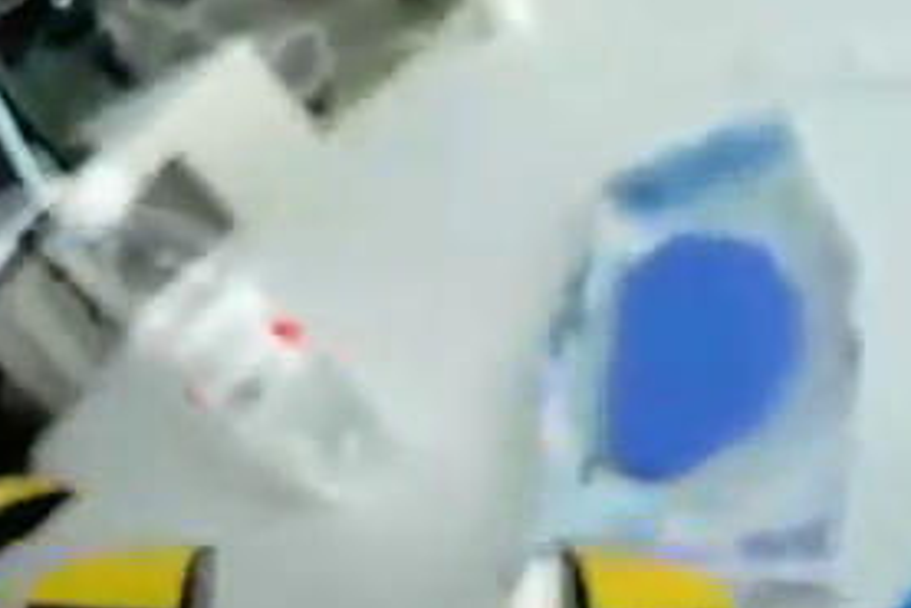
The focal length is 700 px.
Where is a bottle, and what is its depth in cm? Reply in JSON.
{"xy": [195, 313], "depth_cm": 25.7}
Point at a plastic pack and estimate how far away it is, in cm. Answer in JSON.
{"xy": [702, 353], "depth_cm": 22.9}
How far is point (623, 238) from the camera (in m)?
0.307
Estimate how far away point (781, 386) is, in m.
0.198
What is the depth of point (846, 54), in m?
0.311
